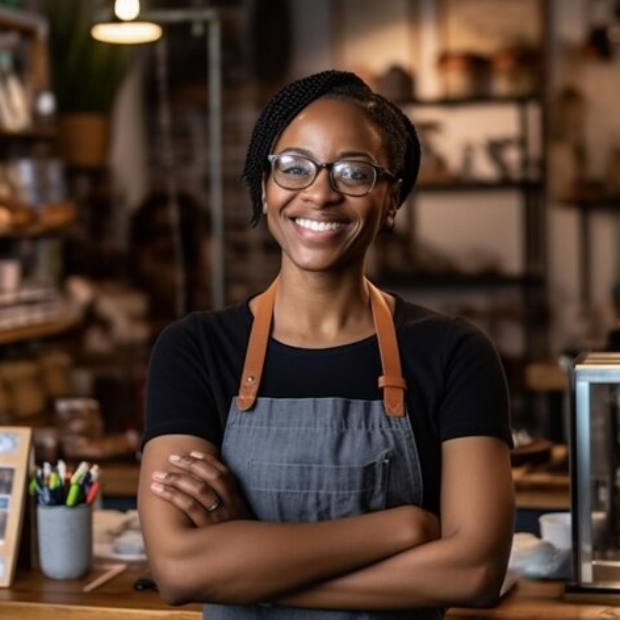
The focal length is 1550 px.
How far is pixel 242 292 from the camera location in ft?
29.0

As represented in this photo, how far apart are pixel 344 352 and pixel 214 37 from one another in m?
3.87

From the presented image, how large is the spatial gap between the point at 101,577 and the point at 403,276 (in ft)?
19.5

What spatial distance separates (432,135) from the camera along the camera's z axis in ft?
29.2

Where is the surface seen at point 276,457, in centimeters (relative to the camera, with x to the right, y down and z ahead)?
(-5, 21, 221)

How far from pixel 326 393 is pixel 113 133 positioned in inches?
256

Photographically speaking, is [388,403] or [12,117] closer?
[388,403]

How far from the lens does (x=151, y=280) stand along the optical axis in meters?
8.18

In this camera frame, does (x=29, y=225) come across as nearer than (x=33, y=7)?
Yes

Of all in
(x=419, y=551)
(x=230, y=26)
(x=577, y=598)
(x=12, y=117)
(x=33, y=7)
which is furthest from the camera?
(x=230, y=26)

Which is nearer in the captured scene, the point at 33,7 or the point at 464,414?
the point at 464,414

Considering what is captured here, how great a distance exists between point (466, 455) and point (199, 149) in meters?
7.01

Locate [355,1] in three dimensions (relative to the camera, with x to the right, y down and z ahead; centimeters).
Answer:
(26, -179, 900)

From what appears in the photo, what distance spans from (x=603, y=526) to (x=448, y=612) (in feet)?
1.44

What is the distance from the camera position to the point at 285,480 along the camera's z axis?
7.22 ft

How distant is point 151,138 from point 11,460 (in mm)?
6220

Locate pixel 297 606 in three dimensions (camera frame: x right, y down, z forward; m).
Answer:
(-0.02, 0.41, 2.15)

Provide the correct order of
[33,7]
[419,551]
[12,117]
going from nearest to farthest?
[419,551], [12,117], [33,7]

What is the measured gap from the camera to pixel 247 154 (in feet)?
7.61

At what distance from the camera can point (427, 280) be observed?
28.5 ft

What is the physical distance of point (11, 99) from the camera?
6.09 metres

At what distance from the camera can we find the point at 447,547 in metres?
2.13

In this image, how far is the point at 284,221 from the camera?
223 centimetres
